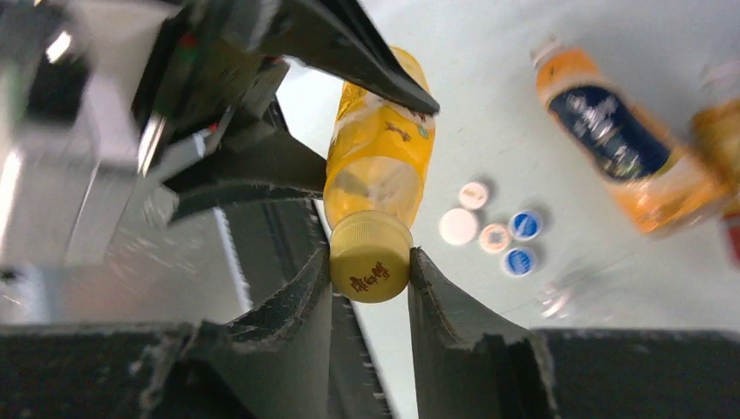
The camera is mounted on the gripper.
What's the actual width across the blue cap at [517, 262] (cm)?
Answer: Best guess: 3.0 cm.
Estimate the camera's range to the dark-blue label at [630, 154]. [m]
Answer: Around 0.318 m.
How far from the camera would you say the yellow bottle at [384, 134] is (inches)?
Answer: Somewhere near 6.6 in.
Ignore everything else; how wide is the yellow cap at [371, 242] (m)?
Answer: It measures about 0.027 m.
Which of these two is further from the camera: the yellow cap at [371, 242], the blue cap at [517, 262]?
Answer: The blue cap, I'd say.
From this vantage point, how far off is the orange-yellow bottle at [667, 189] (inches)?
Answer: Estimated at 12.0 in.
